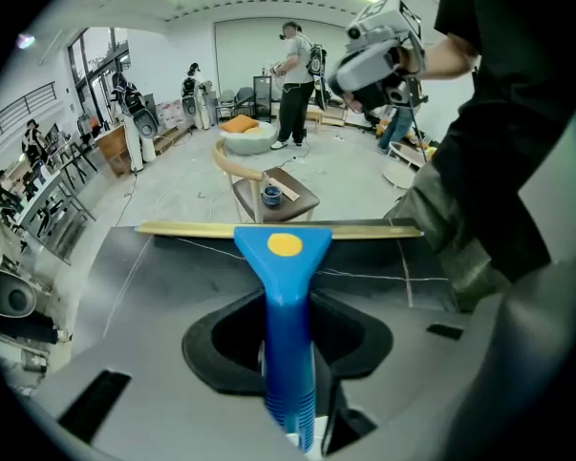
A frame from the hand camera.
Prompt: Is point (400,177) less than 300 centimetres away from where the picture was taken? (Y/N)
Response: Y.

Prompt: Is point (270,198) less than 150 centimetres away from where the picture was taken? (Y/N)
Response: Y.

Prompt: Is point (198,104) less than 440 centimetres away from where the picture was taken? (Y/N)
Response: Y.

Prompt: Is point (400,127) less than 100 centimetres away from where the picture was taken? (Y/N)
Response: N.

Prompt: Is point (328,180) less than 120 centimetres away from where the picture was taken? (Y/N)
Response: N.

